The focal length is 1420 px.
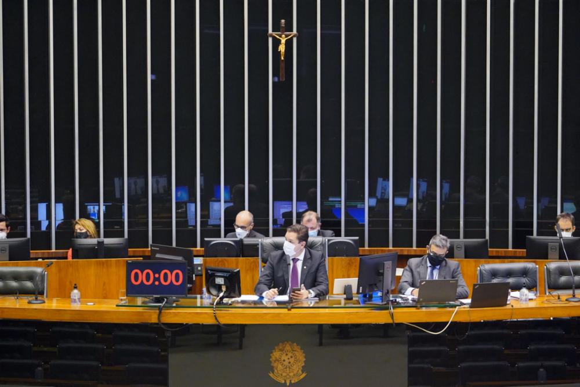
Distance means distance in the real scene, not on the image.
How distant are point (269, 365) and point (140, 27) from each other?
34.3 feet

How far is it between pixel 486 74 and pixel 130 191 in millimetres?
5020

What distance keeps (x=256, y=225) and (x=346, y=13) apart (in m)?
3.13

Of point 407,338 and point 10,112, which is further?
point 10,112

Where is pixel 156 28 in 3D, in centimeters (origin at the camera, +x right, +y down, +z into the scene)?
(-180, -223, 1909)

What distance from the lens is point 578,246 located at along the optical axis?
13.0 m

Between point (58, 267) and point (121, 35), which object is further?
point (121, 35)

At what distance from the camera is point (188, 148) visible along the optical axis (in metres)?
19.3

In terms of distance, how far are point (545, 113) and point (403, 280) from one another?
7815 millimetres

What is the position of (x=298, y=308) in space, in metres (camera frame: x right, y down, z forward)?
(0.06, 0.76, 9.32)

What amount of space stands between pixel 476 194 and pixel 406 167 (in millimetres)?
1019

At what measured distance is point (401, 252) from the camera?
17984 millimetres

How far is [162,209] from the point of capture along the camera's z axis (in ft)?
63.1

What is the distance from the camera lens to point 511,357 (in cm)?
983

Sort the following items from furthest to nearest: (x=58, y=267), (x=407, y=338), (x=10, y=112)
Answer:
1. (x=10, y=112)
2. (x=58, y=267)
3. (x=407, y=338)

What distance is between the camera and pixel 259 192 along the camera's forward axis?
19.4 meters

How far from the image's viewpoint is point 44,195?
746 inches

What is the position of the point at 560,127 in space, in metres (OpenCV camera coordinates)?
(3.54, -0.86, 18.52)

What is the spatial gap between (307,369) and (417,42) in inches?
405

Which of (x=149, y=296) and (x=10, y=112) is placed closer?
(x=149, y=296)

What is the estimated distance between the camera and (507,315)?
962 centimetres

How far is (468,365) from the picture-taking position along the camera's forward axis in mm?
9664

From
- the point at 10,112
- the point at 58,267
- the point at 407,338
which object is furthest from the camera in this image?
the point at 10,112
